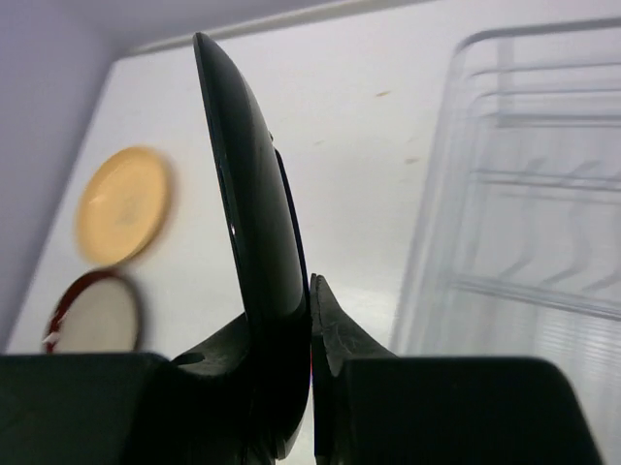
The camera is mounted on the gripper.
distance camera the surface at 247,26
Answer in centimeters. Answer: roughly 62.9 cm
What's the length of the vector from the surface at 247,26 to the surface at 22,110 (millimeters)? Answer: roughly 424 mm
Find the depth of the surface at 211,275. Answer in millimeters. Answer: roughly 505 mm
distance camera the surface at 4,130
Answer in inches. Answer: roughly 25.4 in
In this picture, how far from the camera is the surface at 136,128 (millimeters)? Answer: roughly 685 mm
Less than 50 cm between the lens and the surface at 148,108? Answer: no
